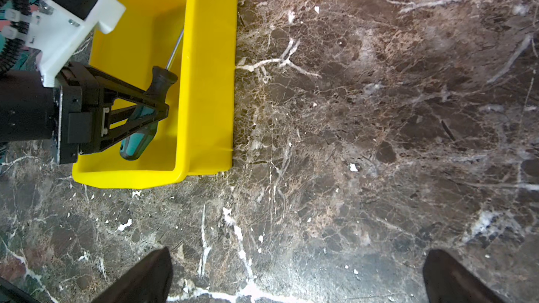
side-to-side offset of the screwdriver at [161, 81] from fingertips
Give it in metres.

My estimate is 0.15 m to the left.

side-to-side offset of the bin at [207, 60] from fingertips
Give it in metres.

My estimate is 0.09 m to the left.

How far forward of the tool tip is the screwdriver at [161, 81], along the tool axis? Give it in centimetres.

Something like 21 cm.

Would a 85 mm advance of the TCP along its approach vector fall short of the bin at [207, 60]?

Yes.

